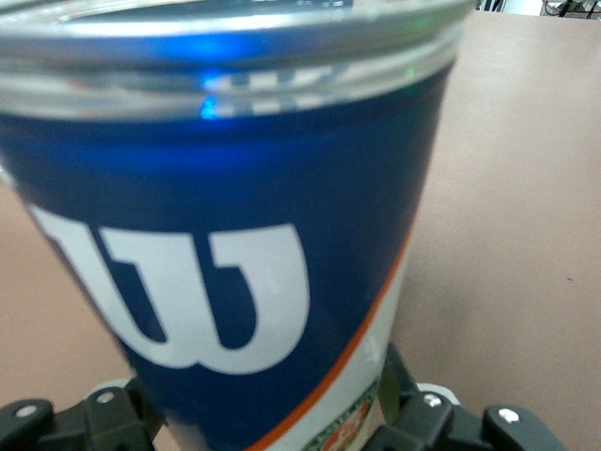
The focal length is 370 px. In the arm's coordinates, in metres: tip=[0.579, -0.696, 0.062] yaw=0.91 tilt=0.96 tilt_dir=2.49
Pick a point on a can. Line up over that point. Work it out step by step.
Can: at (226, 226)
Going straight down, the gripper lands at: (280, 367)
Error right in the picture ≈ -0.004 m
Error up in the picture ≈ -0.022 m (measured in the arm's xy plane; from this camera angle, the point appears above the landing spot)
Picture right, in the arm's axes = (cos(yaw), sin(yaw)) = (cos(0.91), sin(0.91)) = (0.614, 0.790)
Picture up, in the arm's axes = (-sin(yaw), cos(yaw)) = (-0.790, 0.614)
Move = error right · picture right + error up · picture up = -0.004 · (0.614, 0.790) + (-0.022) · (-0.790, 0.614) = (0.015, -0.017) m
Goal = tip + move = (0.579, -0.696) + (0.015, -0.017) = (0.594, -0.713) m
Distance to move = √(0.015² + (-0.017)²) = 0.023 m
Lined up before the move (within 0.02 m)? 0.023 ≥ 0.02, so no
